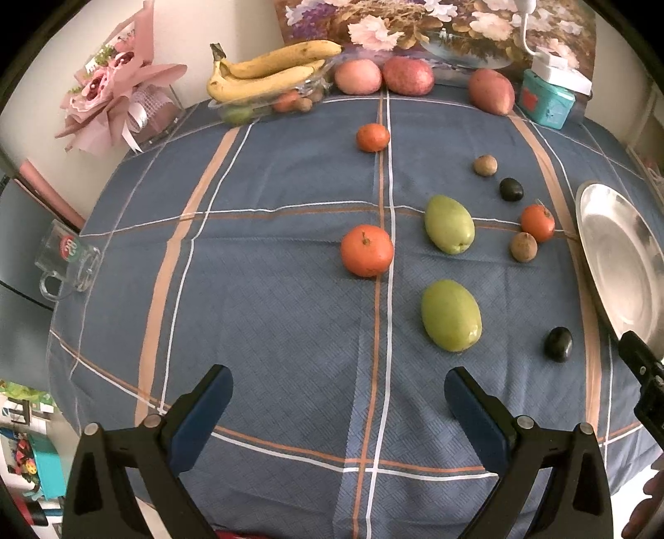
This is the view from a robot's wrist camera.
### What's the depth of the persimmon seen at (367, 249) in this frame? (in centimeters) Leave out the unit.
17

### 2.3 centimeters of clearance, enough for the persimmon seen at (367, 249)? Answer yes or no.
no

